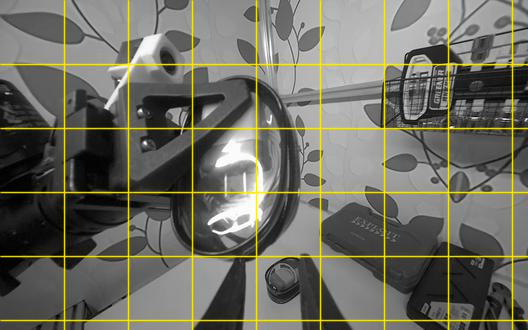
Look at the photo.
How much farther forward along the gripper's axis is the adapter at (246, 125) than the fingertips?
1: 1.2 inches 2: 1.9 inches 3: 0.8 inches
2
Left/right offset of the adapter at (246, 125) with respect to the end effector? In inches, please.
left 0.6 inches
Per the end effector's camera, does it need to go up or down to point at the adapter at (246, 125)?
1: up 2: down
1
